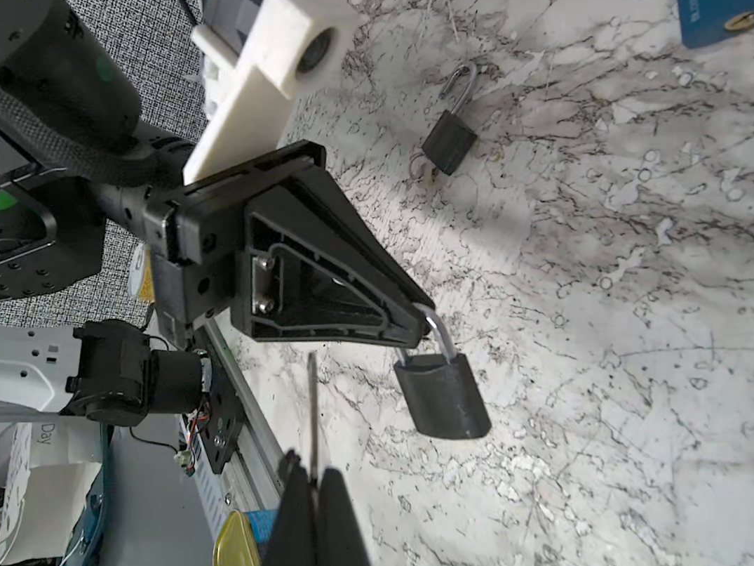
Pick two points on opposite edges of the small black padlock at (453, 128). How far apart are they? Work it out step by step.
True span ≈ 6.6 cm
Edges: (439, 170), (475, 65)
Span in the image = √((475 - 439)² + (170 - 65)²) = 111 px
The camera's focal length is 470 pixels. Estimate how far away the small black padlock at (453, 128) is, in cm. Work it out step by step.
Distance from the camera = focal length · true span / span in the image = 470 · 6.6 / 111 = 27.9 cm
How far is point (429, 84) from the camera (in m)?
0.333
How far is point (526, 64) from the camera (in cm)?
26.8
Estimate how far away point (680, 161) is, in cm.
19.5
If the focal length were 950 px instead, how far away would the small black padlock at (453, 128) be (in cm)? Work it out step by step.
Distance from the camera = focal length · true span / span in the image = 950 · 6.6 / 111 = 56.5 cm
